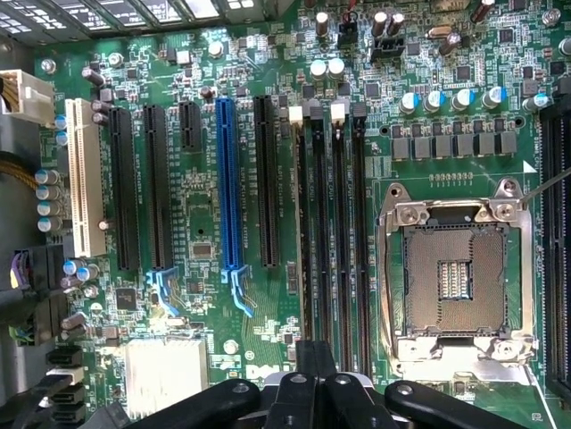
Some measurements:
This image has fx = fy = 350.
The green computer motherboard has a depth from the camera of 185 mm.
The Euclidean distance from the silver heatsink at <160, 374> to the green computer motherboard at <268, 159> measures 133 mm.
